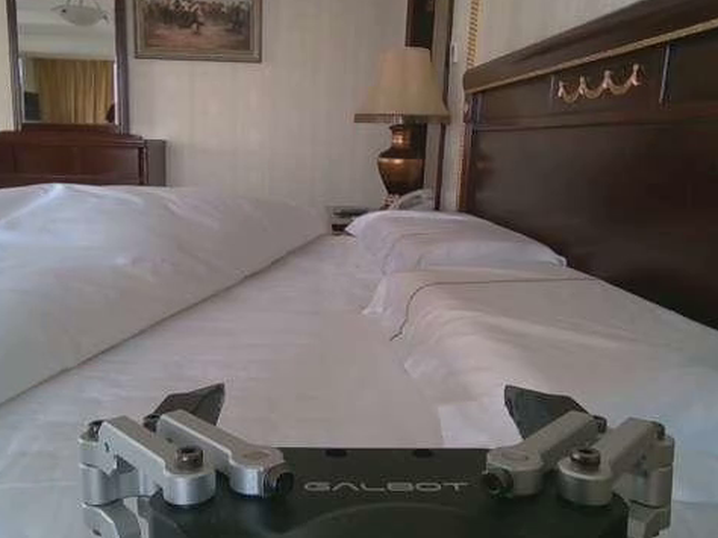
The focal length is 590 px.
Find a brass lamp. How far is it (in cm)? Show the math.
Location: (402, 97)
Edges: (382, 55), (420, 178)
Size in the image = sqrt((420 - 382)^2 + (178 - 55)^2) = 129 px
Physical size ≈ 57.7 cm
Depth = focal length * physical size / size in the image = 590 * 57.7 / 129 = 263.9 cm
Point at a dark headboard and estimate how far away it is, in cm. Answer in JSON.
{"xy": [671, 172], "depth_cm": 104.8}
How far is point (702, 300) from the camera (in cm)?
97.1
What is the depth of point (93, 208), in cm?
104.1
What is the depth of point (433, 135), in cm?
291.3
